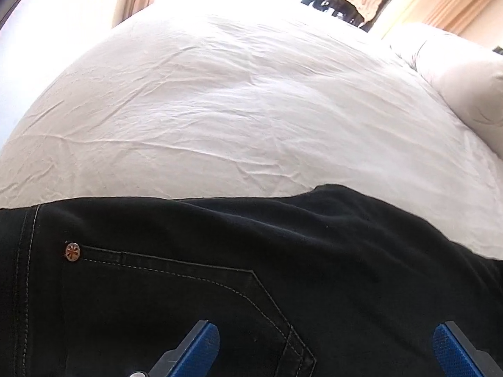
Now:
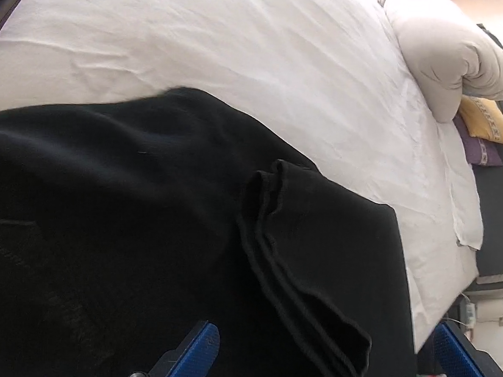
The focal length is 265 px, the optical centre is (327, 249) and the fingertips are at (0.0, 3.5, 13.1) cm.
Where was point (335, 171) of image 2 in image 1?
[440, 227]
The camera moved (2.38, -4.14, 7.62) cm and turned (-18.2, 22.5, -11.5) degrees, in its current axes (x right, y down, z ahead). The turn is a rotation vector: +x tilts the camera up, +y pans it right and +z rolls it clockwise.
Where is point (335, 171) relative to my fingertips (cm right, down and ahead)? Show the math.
Match in image 1: (440, 227)
Lens distortion: too large to triangulate
Depth ≈ 31.6 cm
Right of the camera ≈ 1.0 cm
Down from the camera ≈ -9.7 cm
From the fingertips = (right, down, depth) − fingertips = (1.0, -9.7, 31.6) − (0.0, 3.5, 13.1) = (1.0, -13.2, 18.5) cm
If I closed now, would that point be between the fingertips? no
